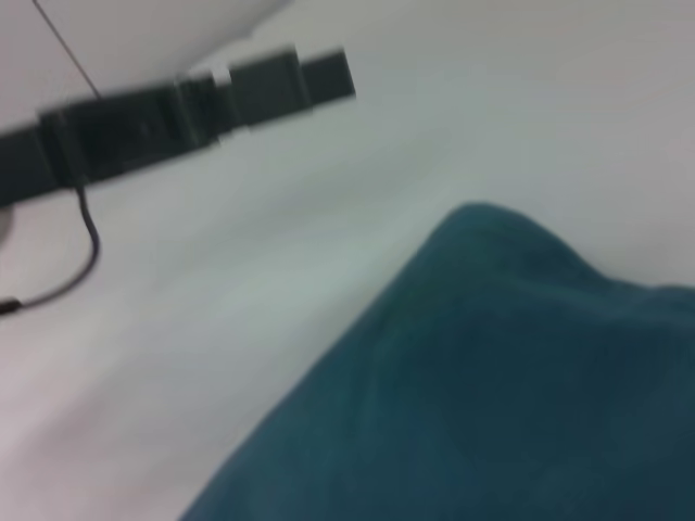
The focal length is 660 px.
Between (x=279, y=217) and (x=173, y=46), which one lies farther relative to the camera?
(x=173, y=46)

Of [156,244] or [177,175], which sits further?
[177,175]

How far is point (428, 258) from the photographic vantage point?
34.7cm

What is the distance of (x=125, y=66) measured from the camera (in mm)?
744

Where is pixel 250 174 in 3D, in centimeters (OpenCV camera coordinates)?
(-8.2, -7.2, 52.5)

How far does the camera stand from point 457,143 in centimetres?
44.3

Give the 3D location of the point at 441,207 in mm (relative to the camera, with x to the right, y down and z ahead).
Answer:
(53, -34, 394)

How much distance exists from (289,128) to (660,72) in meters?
0.287

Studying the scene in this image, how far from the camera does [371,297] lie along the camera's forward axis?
0.354 meters

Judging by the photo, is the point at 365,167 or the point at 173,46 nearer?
the point at 365,167

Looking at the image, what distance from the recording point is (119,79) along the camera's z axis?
0.746 metres

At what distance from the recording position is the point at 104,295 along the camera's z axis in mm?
465

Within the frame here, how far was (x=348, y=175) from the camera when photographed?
46.6 cm

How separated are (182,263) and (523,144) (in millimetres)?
241

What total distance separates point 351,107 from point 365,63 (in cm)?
8.2

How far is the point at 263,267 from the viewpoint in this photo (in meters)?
0.418

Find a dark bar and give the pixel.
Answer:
(299, 76)

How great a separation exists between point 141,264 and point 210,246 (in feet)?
0.187
